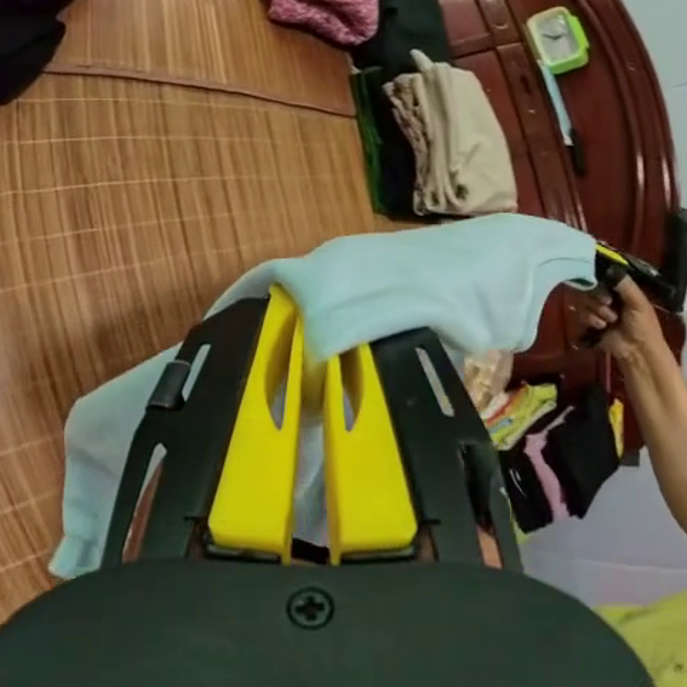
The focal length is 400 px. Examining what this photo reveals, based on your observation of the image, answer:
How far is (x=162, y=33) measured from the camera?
47.3 cm

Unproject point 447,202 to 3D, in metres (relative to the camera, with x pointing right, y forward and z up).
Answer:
(0.211, 0.753, 0.275)

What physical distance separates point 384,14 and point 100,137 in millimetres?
762

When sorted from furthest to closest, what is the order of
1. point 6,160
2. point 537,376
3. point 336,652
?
point 537,376
point 6,160
point 336,652

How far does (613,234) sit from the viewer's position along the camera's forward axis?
105.0 cm

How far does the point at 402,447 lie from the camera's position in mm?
81

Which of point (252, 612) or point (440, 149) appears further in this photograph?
point (440, 149)

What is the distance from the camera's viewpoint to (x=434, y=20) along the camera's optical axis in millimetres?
901

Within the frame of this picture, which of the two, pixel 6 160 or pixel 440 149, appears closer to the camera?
pixel 6 160

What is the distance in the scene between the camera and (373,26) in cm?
74.9

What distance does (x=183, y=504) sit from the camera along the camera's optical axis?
0.218 feet

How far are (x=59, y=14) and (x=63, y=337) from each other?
1.519 feet

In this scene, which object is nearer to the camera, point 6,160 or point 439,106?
point 6,160

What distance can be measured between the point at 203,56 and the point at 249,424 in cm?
69.8

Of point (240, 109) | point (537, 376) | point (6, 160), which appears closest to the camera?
point (6, 160)

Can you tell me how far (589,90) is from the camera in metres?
0.969

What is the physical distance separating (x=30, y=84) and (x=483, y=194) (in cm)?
83.1

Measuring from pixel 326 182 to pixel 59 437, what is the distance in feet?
2.061

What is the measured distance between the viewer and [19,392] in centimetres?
35.6

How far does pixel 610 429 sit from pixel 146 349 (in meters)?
1.168

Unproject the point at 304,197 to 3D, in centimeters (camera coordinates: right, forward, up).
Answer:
(-6.8, 69.3, 26.3)

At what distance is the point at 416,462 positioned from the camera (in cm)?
7.8

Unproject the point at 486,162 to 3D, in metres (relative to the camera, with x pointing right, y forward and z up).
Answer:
(0.324, 0.803, 0.391)
